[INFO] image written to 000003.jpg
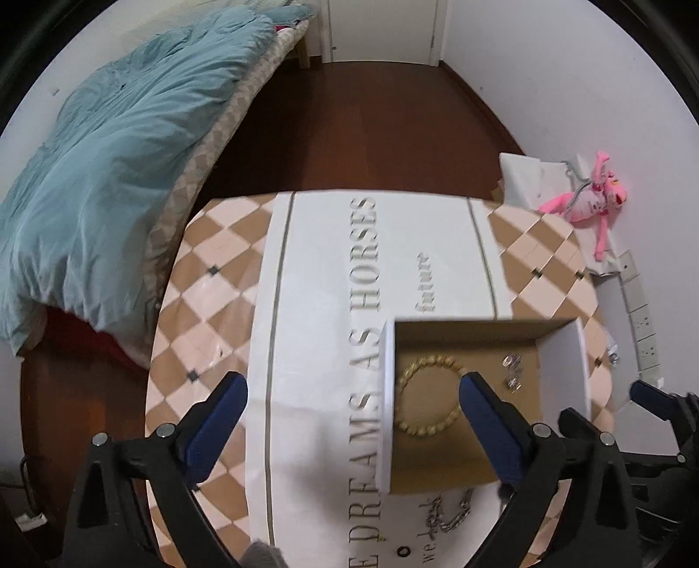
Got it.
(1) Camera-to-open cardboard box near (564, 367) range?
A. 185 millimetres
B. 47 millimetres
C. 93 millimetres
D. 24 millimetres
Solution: A. 185 millimetres
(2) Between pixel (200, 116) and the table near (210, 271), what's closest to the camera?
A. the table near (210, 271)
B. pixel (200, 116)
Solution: A. the table near (210, 271)
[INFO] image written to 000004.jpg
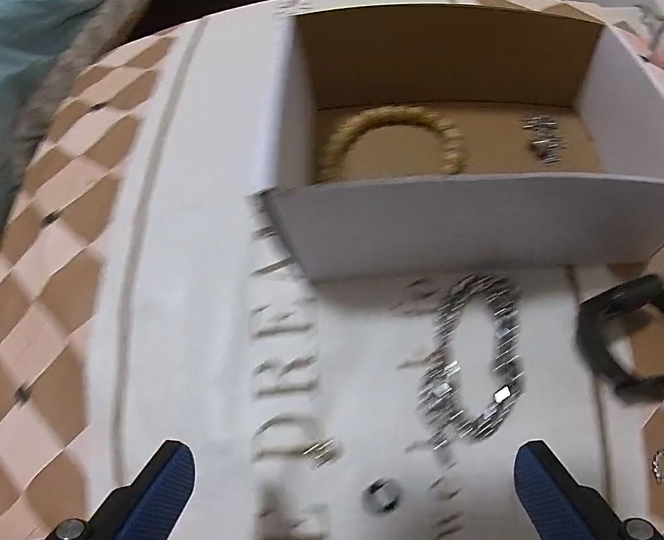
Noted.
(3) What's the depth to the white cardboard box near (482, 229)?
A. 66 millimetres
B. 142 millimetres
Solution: B. 142 millimetres
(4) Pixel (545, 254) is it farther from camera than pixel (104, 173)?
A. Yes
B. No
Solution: B. No
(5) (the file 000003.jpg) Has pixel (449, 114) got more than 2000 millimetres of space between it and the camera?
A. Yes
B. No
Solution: B. No
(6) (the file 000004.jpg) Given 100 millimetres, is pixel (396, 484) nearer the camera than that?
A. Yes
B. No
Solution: B. No
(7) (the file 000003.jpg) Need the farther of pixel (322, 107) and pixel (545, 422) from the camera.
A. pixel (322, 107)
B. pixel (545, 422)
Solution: A. pixel (322, 107)
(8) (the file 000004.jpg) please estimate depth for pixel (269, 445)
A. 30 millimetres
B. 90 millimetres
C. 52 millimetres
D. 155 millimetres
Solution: D. 155 millimetres
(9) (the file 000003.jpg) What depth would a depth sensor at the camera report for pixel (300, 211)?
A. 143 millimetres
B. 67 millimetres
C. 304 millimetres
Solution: C. 304 millimetres
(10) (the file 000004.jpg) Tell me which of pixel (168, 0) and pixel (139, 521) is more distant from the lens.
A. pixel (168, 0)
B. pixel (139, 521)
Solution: A. pixel (168, 0)
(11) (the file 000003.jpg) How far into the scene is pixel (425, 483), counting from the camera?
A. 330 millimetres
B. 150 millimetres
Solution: B. 150 millimetres
